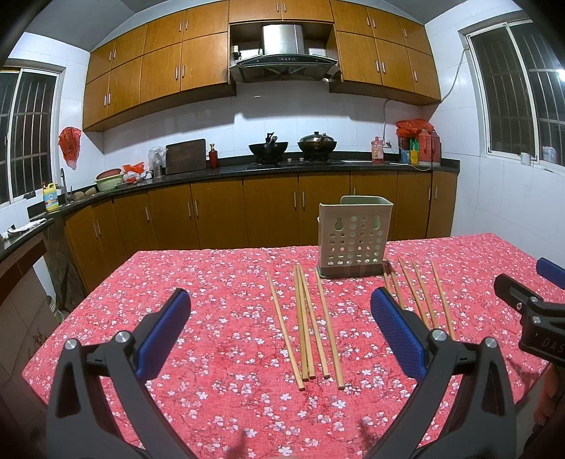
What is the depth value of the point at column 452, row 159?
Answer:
1527 millimetres
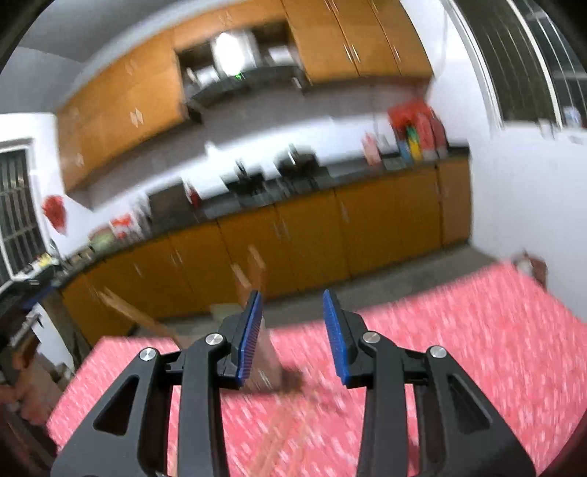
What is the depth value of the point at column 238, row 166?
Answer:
1471 millimetres
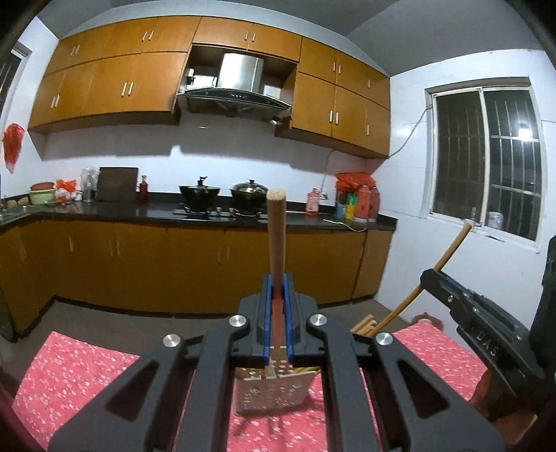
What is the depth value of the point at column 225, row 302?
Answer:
1455 millimetres
